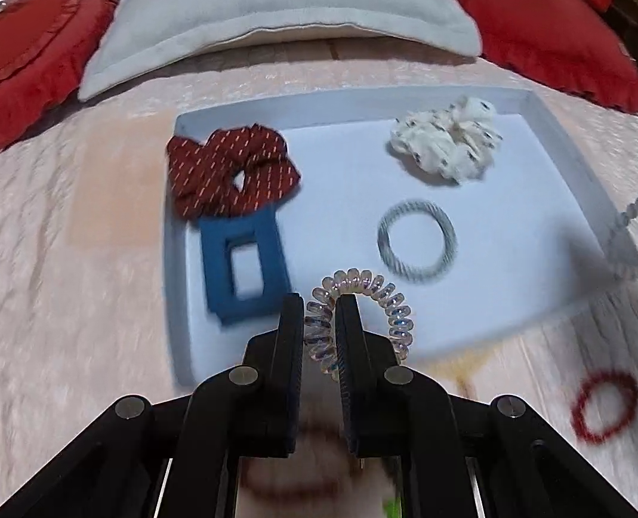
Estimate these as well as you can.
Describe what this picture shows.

A black two-fingered gripper reaches over a shallow pale tray of hair ties and other small accessories, set on a light pinkish cover with cushions behind it.

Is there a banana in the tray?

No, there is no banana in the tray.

Please tell me the depth of the white spotted scrunchie seen at [446, 144] as seen from the camera. Measure in mm. Answer in a sentence.

The white spotted scrunchie seen at [446, 144] sits about 241 mm away.

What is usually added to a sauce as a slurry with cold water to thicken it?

Cornstarch

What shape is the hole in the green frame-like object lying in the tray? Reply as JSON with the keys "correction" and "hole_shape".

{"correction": "The frame-like object is blue, not green.", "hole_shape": "rectangular"}

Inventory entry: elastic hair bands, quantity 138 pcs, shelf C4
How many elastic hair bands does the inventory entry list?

138 pcs

